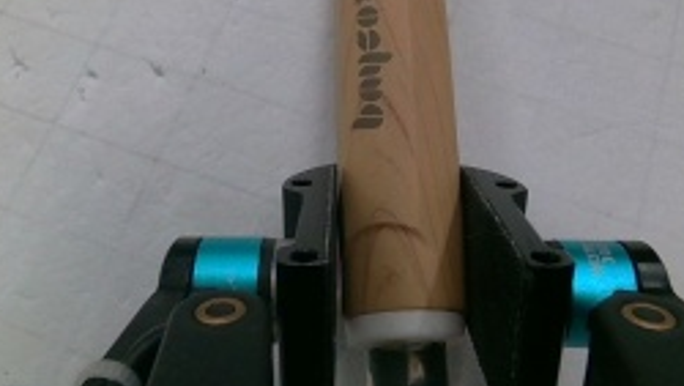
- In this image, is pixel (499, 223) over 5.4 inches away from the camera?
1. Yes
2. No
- 2
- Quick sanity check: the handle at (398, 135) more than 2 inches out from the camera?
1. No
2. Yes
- 2
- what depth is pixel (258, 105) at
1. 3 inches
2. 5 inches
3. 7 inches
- 2
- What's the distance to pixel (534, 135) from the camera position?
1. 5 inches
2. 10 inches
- 1
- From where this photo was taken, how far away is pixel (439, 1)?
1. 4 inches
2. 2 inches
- 1
